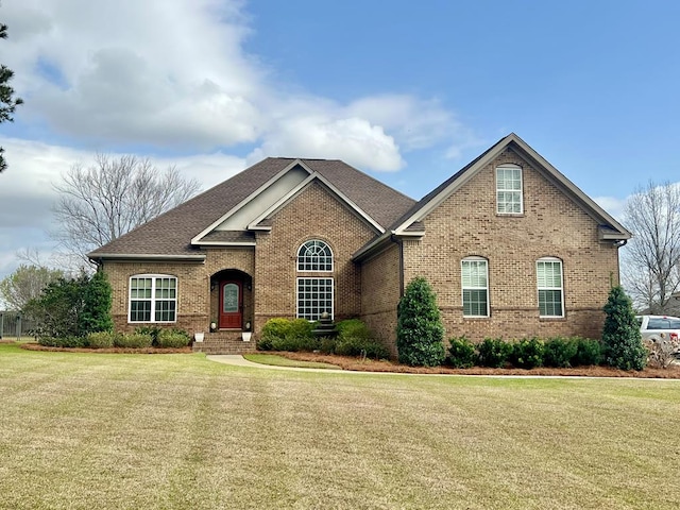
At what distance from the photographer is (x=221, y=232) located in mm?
25688

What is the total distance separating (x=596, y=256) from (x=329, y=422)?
46.5ft

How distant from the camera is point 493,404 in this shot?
37.1 ft

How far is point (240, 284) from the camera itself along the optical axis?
26.4 metres

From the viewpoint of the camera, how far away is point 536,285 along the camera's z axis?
66.2ft

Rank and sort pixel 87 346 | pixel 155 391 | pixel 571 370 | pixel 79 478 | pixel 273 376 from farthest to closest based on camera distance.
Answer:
pixel 87 346 → pixel 571 370 → pixel 273 376 → pixel 155 391 → pixel 79 478

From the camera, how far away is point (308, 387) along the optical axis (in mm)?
12633

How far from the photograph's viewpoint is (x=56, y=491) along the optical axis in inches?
249

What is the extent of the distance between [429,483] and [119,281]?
20251mm

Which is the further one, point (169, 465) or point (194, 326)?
point (194, 326)

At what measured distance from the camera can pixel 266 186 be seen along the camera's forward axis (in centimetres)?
2645

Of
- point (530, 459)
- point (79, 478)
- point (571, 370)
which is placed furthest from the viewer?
point (571, 370)

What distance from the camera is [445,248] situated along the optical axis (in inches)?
781

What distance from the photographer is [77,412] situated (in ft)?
31.2

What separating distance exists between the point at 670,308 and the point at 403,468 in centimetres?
3897

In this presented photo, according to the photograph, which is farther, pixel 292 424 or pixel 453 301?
pixel 453 301

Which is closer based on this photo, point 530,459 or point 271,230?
point 530,459

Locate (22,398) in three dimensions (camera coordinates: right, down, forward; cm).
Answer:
(-516, 234, 1041)

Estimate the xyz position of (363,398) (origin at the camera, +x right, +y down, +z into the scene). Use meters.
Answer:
(0.43, 2.59, 11.50)

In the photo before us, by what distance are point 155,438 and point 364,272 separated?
17.0 m

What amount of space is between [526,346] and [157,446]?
13218 mm

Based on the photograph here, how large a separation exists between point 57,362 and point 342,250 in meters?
12.2

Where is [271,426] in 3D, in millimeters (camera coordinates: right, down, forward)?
(-973, 2436, 9078)
